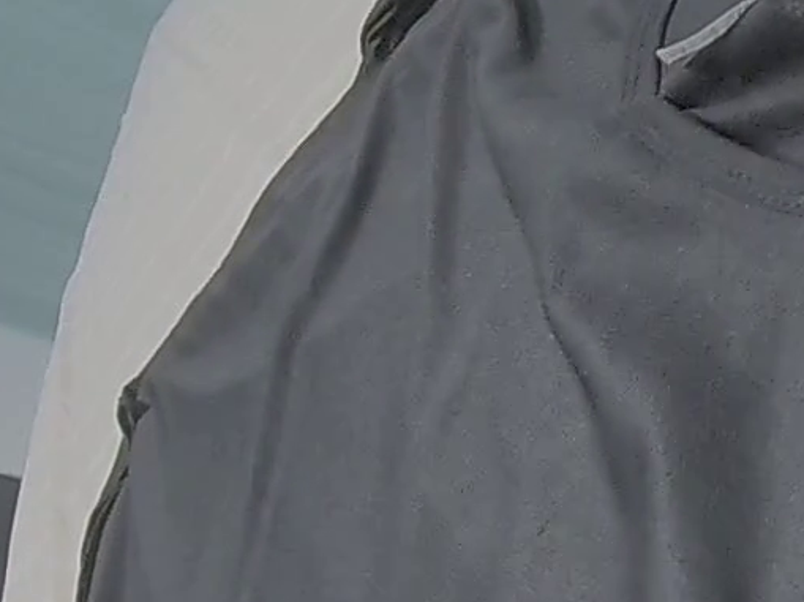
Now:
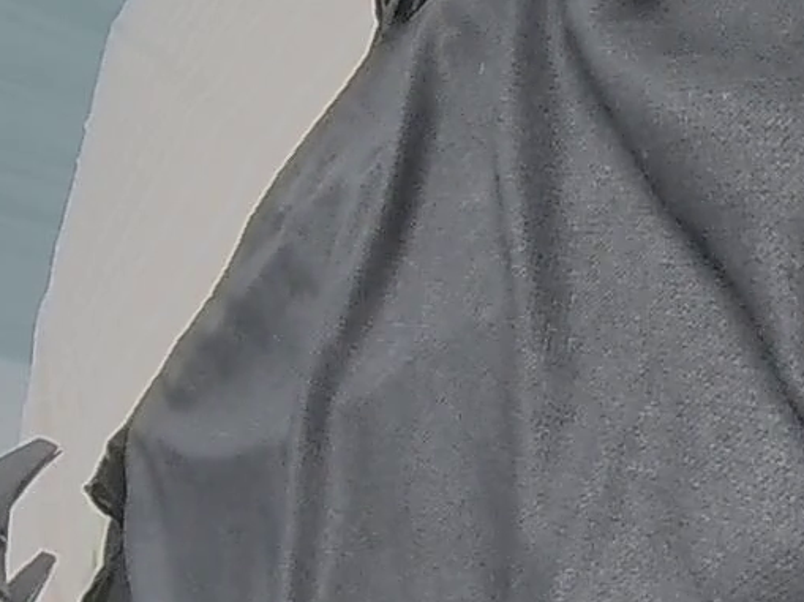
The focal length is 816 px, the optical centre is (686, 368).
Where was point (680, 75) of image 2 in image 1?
[528, 111]
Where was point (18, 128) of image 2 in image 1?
[56, 117]
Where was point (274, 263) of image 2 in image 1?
[268, 240]
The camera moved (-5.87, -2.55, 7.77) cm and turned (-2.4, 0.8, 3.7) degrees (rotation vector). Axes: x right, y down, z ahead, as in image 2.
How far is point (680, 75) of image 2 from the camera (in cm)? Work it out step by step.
In image 1: (528, 111)
Lens distortion: too large to triangulate
Depth: about 17.3 cm
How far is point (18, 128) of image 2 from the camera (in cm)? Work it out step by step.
In image 1: (56, 117)
Lens distortion: too large to triangulate
Depth: about 145.3 cm
